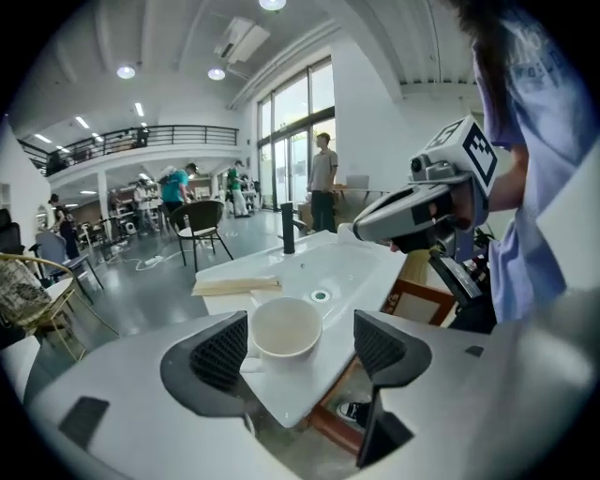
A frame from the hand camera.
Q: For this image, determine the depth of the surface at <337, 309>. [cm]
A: roughly 25.2 cm
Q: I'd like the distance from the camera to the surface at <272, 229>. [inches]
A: roughly 105.5 in
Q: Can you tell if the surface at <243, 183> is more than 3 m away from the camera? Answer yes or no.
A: yes
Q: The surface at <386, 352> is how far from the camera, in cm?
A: roughly 5.3 cm
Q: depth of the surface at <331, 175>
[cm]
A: roughly 186.2 cm
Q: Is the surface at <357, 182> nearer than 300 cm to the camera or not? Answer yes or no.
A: yes
